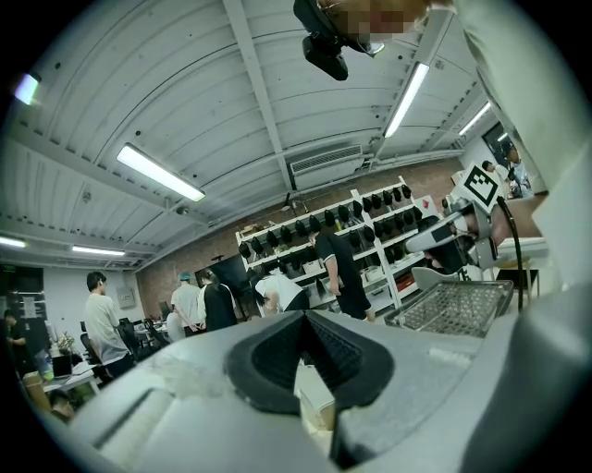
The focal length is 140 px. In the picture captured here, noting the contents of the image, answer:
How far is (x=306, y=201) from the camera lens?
2684 millimetres

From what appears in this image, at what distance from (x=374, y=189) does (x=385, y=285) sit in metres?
1.89

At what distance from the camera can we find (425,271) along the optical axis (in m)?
0.91

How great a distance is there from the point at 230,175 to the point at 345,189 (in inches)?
82.35

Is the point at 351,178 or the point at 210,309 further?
the point at 351,178

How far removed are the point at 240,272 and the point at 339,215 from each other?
1842mm

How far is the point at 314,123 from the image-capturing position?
5.046ft

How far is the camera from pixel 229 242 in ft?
8.97

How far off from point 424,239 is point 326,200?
261.9cm

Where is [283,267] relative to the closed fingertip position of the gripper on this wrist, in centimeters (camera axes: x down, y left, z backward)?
(32.5, 22.6, -182.3)

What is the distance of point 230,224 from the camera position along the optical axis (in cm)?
280.4

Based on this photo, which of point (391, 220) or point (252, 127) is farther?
point (391, 220)

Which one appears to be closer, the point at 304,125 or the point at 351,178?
the point at 304,125

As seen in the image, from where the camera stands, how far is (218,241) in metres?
2.77

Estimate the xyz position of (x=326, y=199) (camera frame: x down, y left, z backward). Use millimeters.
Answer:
(-820, -530, -2652)

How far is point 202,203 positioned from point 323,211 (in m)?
2.25

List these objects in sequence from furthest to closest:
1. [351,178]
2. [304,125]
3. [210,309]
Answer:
[351,178] → [304,125] → [210,309]

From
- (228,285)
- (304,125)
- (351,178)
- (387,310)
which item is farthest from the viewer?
(351,178)

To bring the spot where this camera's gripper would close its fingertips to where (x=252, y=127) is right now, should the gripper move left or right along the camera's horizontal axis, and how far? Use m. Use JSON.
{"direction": "left", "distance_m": 0.553}

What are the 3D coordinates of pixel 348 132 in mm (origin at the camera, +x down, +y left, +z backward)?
(-1720, -779, -1819)

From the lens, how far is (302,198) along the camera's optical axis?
270.4 cm

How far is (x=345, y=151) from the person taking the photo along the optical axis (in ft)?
6.38

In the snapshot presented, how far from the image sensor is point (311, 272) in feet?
6.30

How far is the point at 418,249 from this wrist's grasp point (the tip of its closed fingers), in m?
0.21

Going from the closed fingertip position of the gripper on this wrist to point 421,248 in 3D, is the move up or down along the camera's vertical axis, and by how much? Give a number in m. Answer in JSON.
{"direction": "up", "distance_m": 0.041}

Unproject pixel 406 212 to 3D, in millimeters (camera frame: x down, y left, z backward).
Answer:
(-446, -1663, -1830)

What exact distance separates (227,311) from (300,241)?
1.53m
